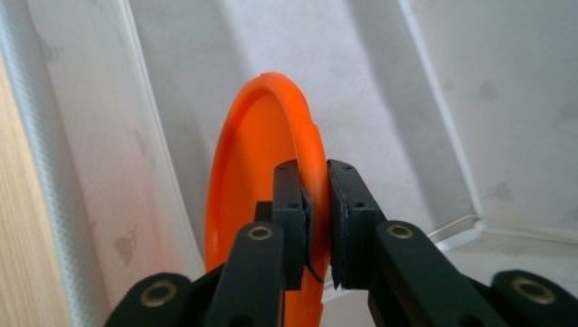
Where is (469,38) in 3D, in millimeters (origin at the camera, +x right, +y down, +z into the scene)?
(158, -109, 257)

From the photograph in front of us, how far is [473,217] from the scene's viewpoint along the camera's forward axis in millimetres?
292

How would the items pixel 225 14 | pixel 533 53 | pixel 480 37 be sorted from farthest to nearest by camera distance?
pixel 225 14 → pixel 480 37 → pixel 533 53

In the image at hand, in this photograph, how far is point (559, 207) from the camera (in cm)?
22.4

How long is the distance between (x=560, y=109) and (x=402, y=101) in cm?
12.0

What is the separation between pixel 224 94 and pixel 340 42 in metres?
0.125

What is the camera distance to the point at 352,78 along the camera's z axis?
29.0cm

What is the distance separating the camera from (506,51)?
0.232 m

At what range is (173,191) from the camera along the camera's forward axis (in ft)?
0.833

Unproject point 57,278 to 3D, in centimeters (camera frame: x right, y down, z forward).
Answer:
(-18.3, 9.2, 23.3)

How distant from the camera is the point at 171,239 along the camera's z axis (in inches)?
9.78

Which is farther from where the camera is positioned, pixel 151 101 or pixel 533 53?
pixel 151 101

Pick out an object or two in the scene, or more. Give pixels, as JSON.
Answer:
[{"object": "orange plate", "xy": [263, 157]}]

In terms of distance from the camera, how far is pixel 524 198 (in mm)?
249

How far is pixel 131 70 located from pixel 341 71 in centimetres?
19.1

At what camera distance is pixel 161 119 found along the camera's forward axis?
0.259 m

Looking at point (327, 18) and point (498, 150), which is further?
point (327, 18)

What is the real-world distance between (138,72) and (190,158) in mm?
88
